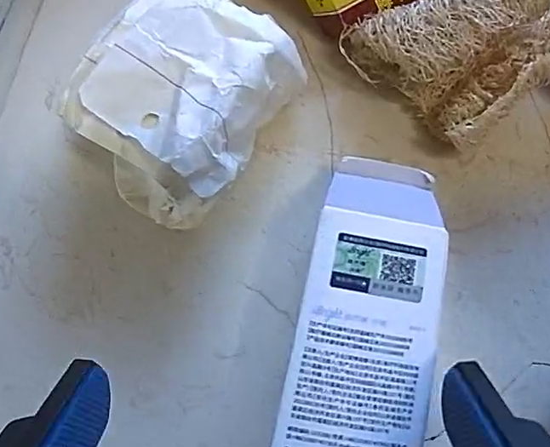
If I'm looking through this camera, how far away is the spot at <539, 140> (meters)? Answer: Approximately 0.183 m.
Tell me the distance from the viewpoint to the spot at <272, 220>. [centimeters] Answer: Around 17.1 cm.
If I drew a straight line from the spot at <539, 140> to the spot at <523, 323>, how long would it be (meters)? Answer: Roughly 0.074 m in a straight line.
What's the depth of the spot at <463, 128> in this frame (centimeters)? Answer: Approximately 16.0 cm.
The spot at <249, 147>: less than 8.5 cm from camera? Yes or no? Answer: No
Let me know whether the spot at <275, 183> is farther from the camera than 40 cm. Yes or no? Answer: No
